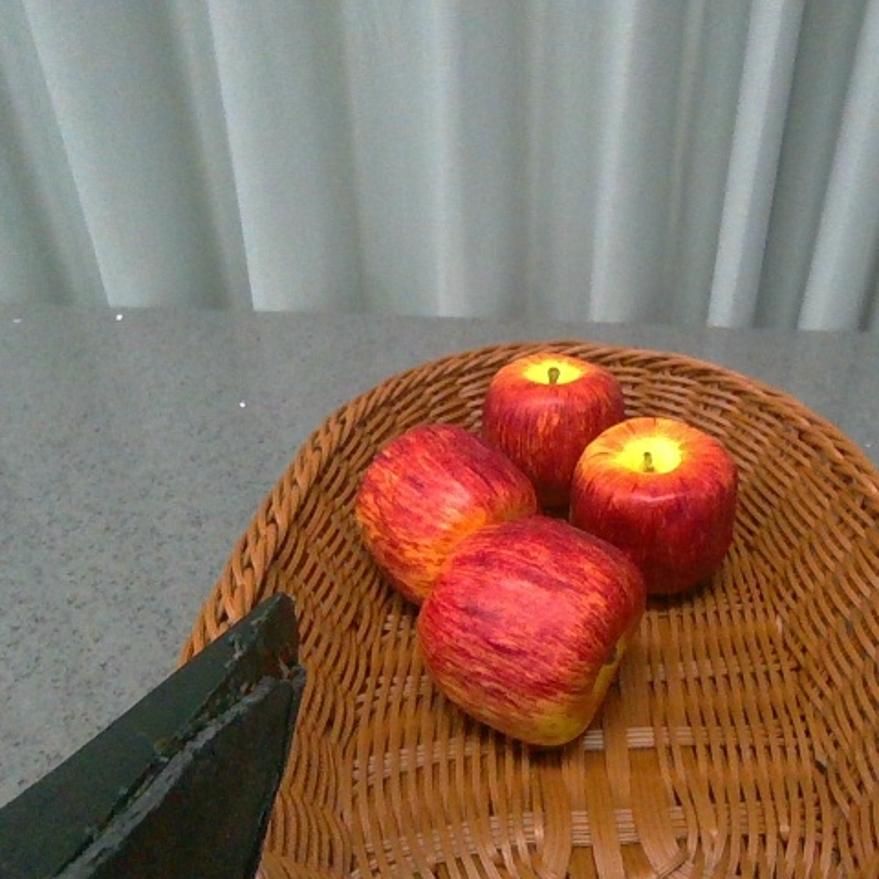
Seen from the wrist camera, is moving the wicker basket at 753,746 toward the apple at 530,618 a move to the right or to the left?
left

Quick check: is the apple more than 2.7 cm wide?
Yes.

